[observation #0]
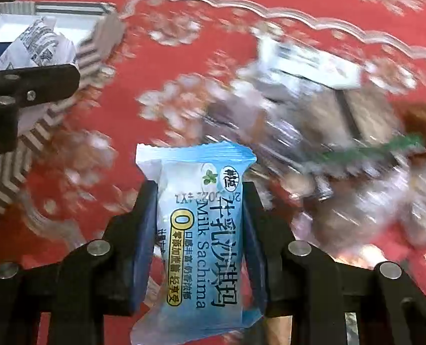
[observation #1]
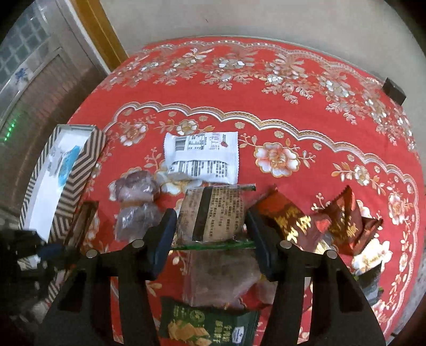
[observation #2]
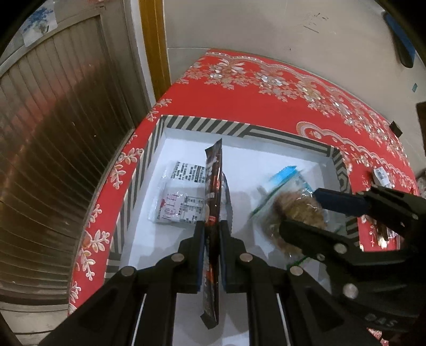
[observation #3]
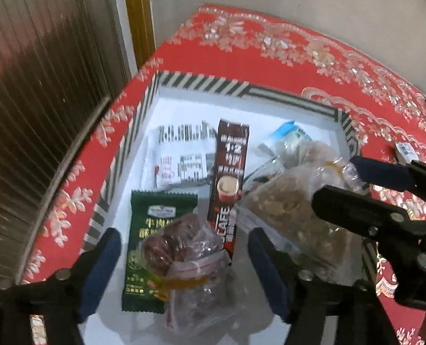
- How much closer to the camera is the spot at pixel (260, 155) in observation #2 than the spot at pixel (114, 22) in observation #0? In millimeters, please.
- 61 millimetres.
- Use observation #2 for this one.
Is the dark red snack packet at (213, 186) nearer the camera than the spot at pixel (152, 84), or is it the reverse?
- The dark red snack packet at (213, 186).
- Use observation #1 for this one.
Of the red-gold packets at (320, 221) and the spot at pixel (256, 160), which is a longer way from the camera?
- The spot at pixel (256, 160).
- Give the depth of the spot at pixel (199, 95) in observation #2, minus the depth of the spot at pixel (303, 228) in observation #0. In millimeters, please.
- 71 millimetres.
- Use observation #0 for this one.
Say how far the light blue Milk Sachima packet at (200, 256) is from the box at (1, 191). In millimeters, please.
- Roughly 173 millimetres.
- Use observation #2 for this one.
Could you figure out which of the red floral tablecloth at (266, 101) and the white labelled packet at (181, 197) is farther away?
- The red floral tablecloth.
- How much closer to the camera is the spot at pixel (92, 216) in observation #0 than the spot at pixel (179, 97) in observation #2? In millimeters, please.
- 44 millimetres.
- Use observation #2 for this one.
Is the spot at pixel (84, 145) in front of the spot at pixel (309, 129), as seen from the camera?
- No.
